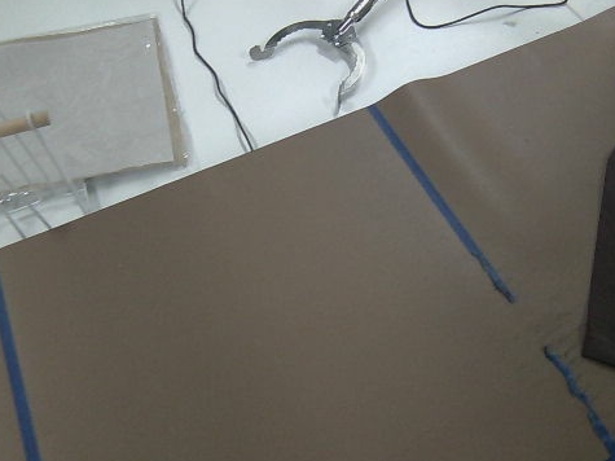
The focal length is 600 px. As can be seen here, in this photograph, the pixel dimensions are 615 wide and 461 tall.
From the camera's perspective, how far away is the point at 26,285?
0.543 meters

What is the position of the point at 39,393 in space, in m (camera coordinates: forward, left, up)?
(0.493, 0.218, -0.133)

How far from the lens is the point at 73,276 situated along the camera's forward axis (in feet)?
1.796

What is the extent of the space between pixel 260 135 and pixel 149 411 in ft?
1.289

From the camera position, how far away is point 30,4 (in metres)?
0.899

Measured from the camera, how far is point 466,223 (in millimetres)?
569

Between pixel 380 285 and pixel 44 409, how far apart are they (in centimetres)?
29.7

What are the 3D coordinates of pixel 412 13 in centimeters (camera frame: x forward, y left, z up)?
(88.2, -15.4, 31.8)

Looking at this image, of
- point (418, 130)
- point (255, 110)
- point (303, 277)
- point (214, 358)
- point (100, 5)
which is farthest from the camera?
point (100, 5)

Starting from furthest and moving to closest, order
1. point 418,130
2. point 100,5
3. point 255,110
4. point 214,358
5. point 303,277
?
point 100,5, point 255,110, point 418,130, point 303,277, point 214,358

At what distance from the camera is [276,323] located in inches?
20.50

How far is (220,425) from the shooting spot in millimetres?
477

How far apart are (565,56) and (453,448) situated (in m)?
0.463

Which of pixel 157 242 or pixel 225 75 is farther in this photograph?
pixel 225 75

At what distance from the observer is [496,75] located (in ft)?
2.191

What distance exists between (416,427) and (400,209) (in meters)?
0.206

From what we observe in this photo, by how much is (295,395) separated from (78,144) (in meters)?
0.446

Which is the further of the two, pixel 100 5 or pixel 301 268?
pixel 100 5

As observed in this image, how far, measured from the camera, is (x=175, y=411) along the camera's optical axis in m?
0.484

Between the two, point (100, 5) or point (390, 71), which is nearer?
point (390, 71)

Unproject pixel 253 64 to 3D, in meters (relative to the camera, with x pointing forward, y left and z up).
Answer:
(0.831, 0.075, 0.229)

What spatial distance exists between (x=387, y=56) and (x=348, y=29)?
6.5 cm

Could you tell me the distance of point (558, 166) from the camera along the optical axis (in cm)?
60.2
